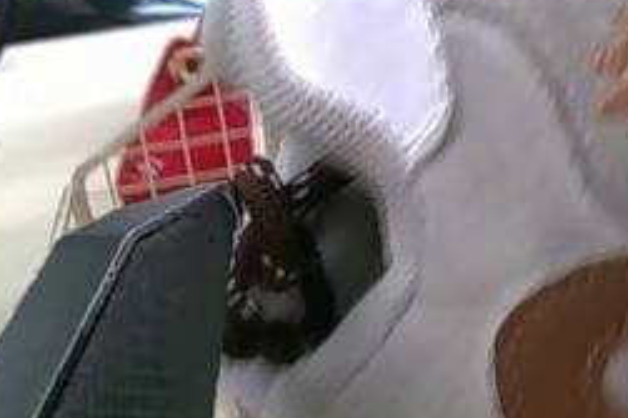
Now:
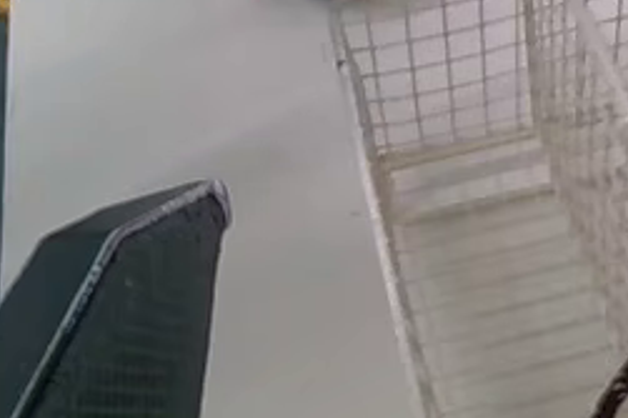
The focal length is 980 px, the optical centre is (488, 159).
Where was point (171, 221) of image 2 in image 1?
on the gripper
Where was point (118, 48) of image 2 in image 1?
out of view
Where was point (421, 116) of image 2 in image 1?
hidden
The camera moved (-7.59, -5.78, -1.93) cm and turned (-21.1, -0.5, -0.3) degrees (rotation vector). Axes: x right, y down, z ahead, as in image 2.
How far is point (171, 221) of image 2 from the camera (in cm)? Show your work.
Match in image 1: it moves with the camera, so can't triangulate
Depth by eye: about 8.9 cm
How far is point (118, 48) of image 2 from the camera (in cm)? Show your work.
Match in image 1: out of view, so can't triangulate
Depth by eye: about 46.4 cm
